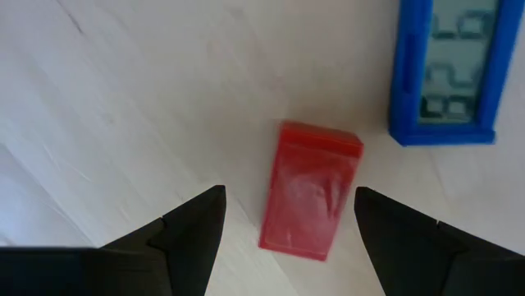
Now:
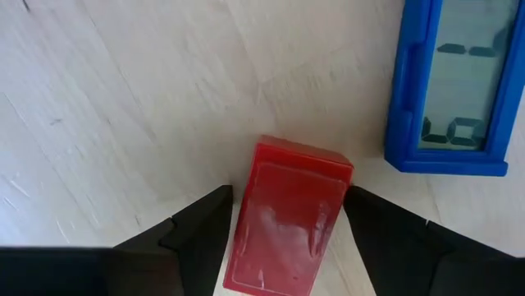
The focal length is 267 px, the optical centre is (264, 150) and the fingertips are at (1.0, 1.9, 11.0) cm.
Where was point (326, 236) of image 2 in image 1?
[342, 203]
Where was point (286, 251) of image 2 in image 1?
[309, 217]
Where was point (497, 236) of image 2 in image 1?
[491, 199]
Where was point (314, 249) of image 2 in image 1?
[332, 214]
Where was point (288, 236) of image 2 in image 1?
[310, 205]
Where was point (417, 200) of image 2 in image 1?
[420, 168]
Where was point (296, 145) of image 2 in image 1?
[313, 128]
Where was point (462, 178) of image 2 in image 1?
[457, 147]
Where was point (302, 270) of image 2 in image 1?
[322, 231]
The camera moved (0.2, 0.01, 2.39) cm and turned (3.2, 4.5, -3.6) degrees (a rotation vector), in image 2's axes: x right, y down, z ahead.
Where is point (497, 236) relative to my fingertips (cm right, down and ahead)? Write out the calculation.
In image 1: (491, 199)
Lens distortion: small
With the camera's turn undone = (491, 199) rotated by (-3.2, -4.5, 3.6) degrees = (456, 224)
Shift in x = 456 − 497 = -41 px
Pixels from centre = 456 − 264 = 192 px
Depth = (focal length × move right − pixels from centre × move ahead) ÷ shift = (267 × 0.2 − 192 × 2.39) ÷ (-41) = (53.4 − 458.88) ÷ (-41) = -405.48 ÷ (-41) = 9.9 cm
Right of the camera ≈ 8.8 cm
Down from the camera ≈ 3.2 cm
Offset = (right, down, depth) − fingertips = (8.8, 3.2, 9.9) − (1.0, 1.9, 11.0) = (7.8, 1.3, -1.1) cm
Would the fingertips close on that exact spot? no
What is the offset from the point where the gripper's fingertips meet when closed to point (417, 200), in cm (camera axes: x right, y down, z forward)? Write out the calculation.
In image 1: (420, 168)
Lens distortion: small
With the camera's turn undone = (420, 168) rotated by (-3.2, -4.5, 3.6) degrees = (392, 191)
Shift in x = 392 − 417 = -25 px
Pixels from centre = 392 − 264 = 128 px
Depth = (focal length × move right − pixels from centre × move ahead) ÷ shift = (267 × 0.2 − 128 × 2.39) ÷ (-25) = (53.4 − 305.92) ÷ (-25) = -252.52 ÷ (-25) = 10.1 cm
Right of the camera = (x − centre x) × depth ÷ focal length = (417 − 264) × 10.1 ÷ 267 = 5.8 cm
Down from the camera = (y − centre y) × depth ÷ focal length = (200 − 150) × 10.1 ÷ 267 = 1.9 cm
Offset = (right, down, depth) − fingertips = (5.8, 1.9, 10.1) − (1.0, 1.9, 11.0) = (4.8, 0.0, -0.9) cm
Would the fingertips close on that exact spot? maybe
